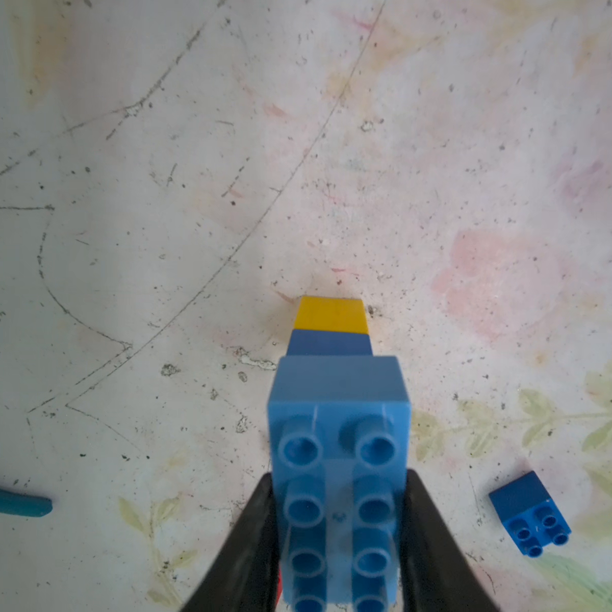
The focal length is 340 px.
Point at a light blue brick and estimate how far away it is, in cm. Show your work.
Pixel: (337, 402)
Endpoints: (273, 483), (405, 483)
Size in the image = 405 - 273 = 132 px
Actual size ≈ 3.0 cm
Distance = focal length · actual size / size in the image = 340 · 3.0 / 132 = 7.7 cm
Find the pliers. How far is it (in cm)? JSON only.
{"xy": [7, 502], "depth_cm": 20.8}
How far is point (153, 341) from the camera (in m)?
0.184
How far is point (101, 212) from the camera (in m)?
0.163
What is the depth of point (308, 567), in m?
0.084
